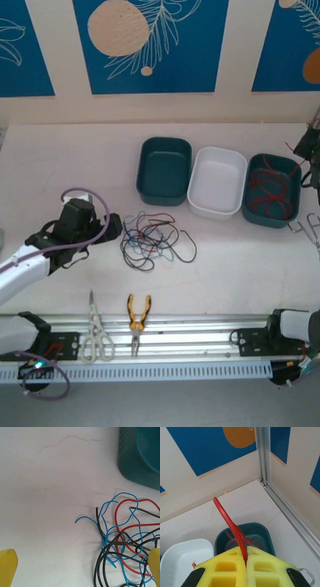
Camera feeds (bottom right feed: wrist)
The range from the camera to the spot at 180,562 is 439 millimeters.
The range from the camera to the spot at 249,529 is 426 millimeters.
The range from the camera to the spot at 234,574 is 60 millimeters.
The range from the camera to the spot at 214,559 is 73 millimeters.
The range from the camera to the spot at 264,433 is 445 millimeters.
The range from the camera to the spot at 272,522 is 462 millimeters.
